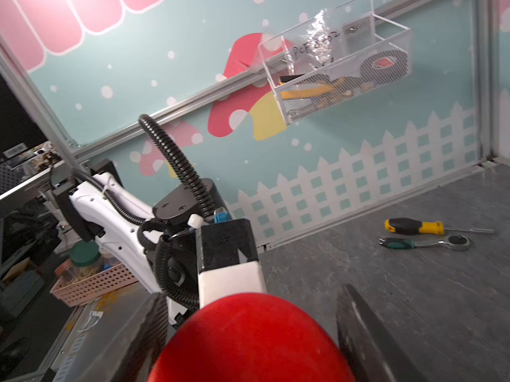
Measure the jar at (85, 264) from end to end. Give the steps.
Physical size ≈ 11.0 cm
Edges: (78, 243), (89, 277)
Size in pixels = √((89 − 78)² + (277 − 243)²) = 36 px
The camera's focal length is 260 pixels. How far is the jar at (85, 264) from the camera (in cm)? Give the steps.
Depth = focal length × physical size ÷ size in pixels = 260 × 11.0 ÷ 36 = 79.4 cm
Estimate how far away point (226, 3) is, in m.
0.56
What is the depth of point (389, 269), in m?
0.52
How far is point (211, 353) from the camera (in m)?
0.08
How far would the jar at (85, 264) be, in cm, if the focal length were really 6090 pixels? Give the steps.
Depth = focal length × physical size ÷ size in pixels = 6090 × 11.0 ÷ 36 = 1860.8 cm
